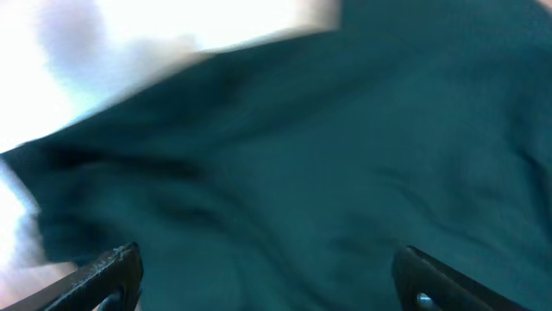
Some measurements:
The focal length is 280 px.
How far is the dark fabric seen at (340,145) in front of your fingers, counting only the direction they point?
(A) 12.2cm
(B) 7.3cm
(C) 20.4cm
(A)

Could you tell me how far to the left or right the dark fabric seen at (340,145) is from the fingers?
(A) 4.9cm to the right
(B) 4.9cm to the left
(A)

